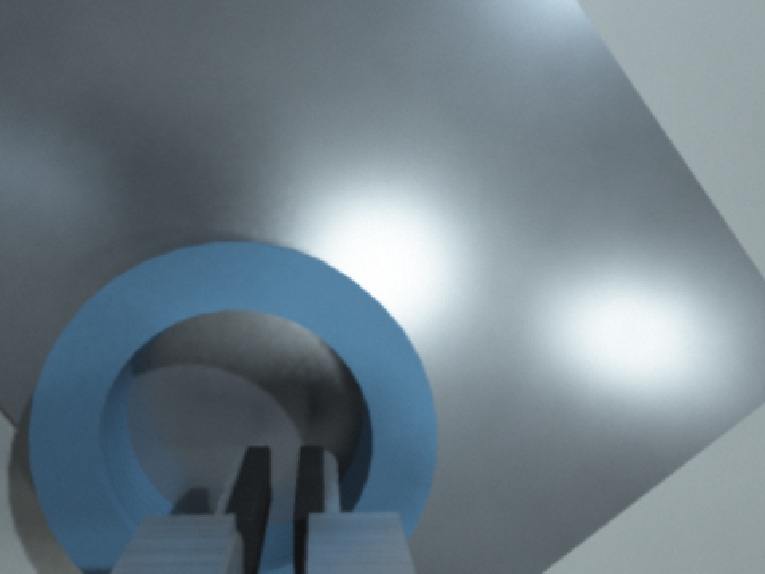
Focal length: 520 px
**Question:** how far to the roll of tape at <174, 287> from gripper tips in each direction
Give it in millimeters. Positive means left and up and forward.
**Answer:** [30, 51, 4]

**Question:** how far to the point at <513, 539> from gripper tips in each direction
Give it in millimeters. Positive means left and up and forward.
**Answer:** [-75, -38, 30]

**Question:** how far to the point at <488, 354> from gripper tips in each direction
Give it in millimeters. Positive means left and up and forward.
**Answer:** [-65, 26, 31]

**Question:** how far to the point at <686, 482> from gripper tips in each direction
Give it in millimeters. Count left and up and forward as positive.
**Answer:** [-137, -21, 35]

